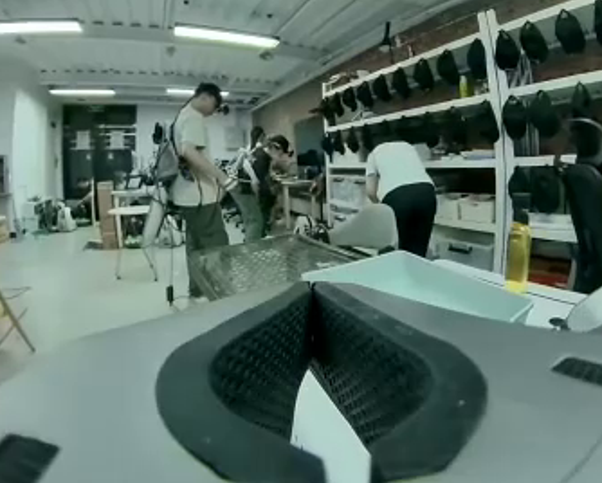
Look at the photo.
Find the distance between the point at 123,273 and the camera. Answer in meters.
That's 2.819 meters.

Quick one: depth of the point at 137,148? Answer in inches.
That's 177.0 inches.

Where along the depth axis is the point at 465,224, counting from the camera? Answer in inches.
Somewhere near 73.5 inches.

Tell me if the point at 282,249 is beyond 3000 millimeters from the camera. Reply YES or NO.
NO

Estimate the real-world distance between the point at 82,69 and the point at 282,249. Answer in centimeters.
Around 524.2 centimeters.

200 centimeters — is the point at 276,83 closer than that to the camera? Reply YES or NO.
NO

